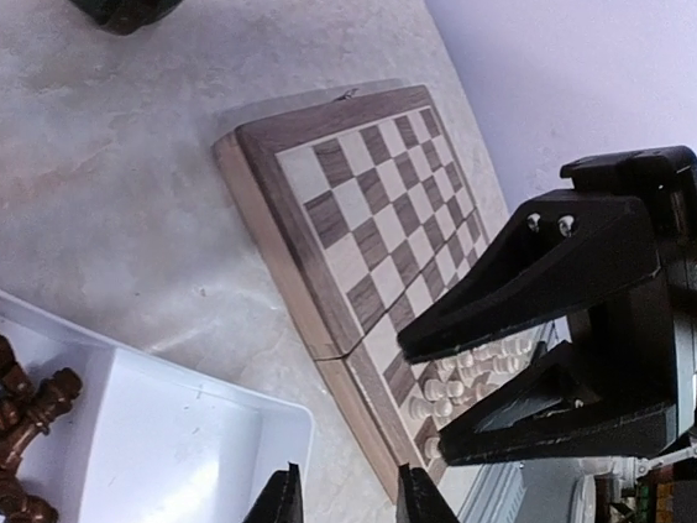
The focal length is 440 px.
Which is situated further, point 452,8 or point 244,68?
point 452,8

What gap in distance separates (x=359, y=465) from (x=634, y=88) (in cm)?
65.6

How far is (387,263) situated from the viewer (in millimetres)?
304

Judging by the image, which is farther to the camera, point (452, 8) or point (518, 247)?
point (452, 8)

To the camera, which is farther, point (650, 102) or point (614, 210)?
point (650, 102)

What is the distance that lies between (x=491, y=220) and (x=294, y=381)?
0.419 m

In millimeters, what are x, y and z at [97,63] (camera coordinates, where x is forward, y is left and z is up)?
(184, 130, 103)

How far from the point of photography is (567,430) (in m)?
0.114

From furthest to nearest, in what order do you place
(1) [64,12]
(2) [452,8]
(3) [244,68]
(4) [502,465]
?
1. (2) [452,8]
2. (4) [502,465]
3. (3) [244,68]
4. (1) [64,12]

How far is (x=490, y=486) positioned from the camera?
1.401 feet

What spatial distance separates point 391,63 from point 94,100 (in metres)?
0.342

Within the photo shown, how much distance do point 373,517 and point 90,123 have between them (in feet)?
0.993

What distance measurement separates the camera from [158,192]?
204mm

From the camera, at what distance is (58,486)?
5.20 inches

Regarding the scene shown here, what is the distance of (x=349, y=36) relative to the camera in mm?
388

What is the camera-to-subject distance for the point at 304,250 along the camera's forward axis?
0.794 ft

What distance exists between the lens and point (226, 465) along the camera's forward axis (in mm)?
198

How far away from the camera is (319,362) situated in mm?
262

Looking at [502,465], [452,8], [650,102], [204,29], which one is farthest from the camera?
[452,8]

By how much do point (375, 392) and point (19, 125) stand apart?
9.67 inches

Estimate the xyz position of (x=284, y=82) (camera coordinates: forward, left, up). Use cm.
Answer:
(29.8, 4.6, 13.0)

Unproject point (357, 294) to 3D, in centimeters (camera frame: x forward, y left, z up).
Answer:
(27.1, -0.6, -2.1)

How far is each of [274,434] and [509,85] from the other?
2.161 feet
